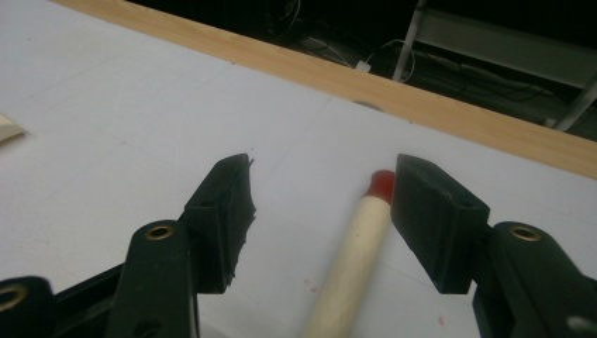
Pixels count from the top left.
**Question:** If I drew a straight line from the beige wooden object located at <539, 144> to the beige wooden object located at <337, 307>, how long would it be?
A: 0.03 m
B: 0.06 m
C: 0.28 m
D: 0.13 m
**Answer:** C

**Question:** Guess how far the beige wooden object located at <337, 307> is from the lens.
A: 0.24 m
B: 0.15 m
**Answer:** B

